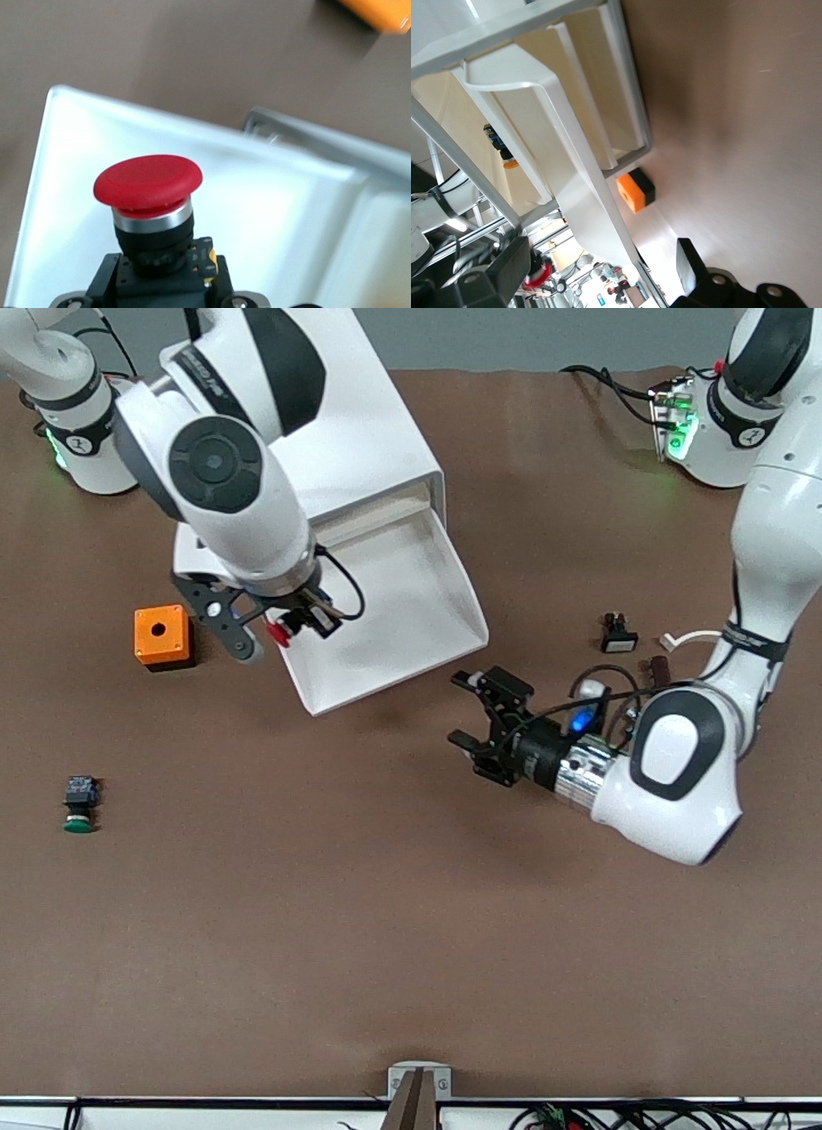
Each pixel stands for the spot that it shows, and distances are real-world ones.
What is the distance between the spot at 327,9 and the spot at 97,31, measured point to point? It's about 0.246 m.
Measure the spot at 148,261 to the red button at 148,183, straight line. About 0.028 m apart.
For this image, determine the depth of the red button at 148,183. It's about 0.126 m away.
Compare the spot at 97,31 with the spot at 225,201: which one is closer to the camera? The spot at 225,201 is nearer.
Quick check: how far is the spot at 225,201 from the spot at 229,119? Best guess: 0.179 m.
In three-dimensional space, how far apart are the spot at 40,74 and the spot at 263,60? Approximately 0.237 m.
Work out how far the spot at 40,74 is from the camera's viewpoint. Roughly 0.365 m.
